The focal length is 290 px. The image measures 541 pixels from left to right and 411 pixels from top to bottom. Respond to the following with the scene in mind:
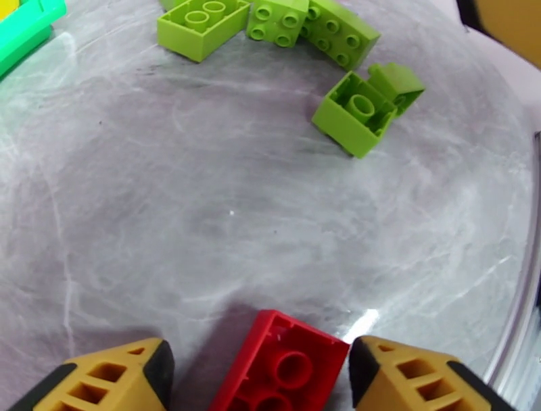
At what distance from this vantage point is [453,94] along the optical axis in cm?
19.5

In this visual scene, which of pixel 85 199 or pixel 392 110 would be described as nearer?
pixel 85 199

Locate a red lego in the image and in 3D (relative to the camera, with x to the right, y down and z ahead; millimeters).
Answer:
(284,368), at (7, 52, 84)

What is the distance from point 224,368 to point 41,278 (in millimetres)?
85

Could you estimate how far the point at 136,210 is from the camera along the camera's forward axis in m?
0.107

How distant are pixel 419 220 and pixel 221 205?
0.105m

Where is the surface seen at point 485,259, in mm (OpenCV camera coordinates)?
(153, 32, 144)

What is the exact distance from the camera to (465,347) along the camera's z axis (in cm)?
12.1

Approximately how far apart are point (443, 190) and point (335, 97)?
0.092 m

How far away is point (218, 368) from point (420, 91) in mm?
170

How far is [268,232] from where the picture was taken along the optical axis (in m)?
0.116

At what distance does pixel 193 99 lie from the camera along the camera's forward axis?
0.422ft

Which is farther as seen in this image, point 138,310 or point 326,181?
point 326,181

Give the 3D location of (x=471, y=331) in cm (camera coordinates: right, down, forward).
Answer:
(13.0, 7.4, 12.5)

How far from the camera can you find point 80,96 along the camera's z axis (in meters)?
0.116

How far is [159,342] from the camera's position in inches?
3.25

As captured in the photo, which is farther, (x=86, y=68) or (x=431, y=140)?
(x=431, y=140)

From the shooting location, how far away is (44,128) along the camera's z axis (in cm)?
10.6
